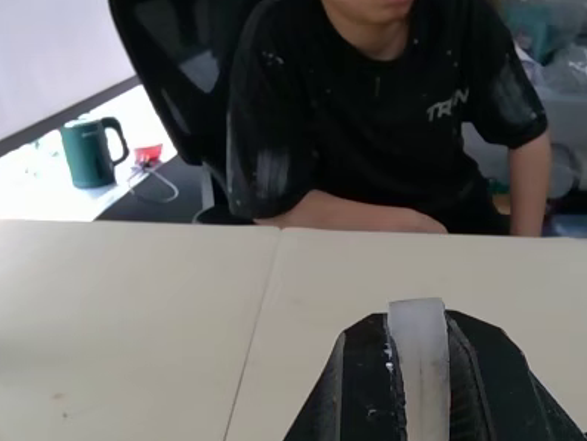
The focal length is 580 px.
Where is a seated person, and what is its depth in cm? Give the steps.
Pixel: (379, 92)
Edges: (231, 75), (532, 86)
Size in pixels = sqrt((532 - 231)^2 + (86 - 75)^2) = 301 px
Physical size: about 46.5 cm
Depth = focal length * physical size / size in pixels = 580 * 46.5 / 301 = 89.6 cm
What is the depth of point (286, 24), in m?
0.81
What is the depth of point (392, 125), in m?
0.87
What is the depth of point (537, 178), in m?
0.96
